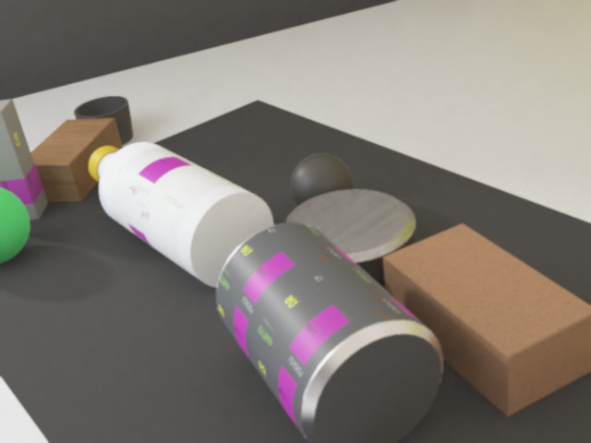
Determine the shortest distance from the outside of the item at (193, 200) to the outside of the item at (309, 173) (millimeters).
~39 millimetres
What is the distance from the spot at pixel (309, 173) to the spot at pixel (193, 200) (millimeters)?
~94 millimetres
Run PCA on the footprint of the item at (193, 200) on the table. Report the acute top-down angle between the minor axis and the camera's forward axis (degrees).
~50°
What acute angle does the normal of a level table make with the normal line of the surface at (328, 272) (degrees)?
~9°
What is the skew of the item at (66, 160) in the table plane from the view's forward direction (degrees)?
~17°
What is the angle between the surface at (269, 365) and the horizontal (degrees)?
~76°
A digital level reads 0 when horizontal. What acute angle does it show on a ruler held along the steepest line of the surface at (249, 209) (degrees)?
~90°
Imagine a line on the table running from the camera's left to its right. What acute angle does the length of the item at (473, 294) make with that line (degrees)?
~62°
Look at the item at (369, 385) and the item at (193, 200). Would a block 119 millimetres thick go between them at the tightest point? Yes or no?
no
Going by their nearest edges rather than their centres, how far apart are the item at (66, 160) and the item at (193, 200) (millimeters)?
~21 millimetres
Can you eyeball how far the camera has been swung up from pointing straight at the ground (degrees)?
~59°
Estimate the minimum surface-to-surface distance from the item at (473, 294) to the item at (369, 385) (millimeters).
~22 millimetres
